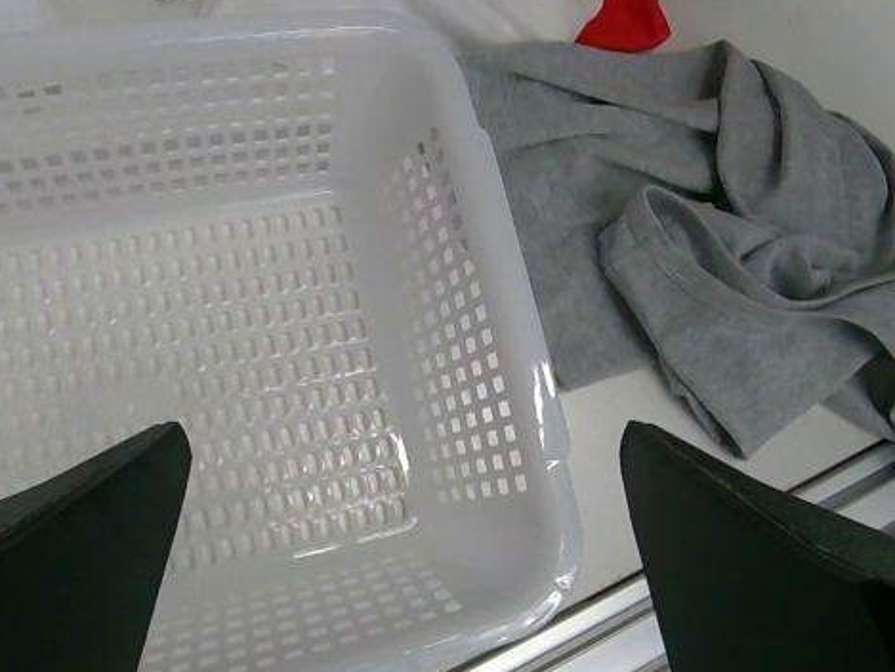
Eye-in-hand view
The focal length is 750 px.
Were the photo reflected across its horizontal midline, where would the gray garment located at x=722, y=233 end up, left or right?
right
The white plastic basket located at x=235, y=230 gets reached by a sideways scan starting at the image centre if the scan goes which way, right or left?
left
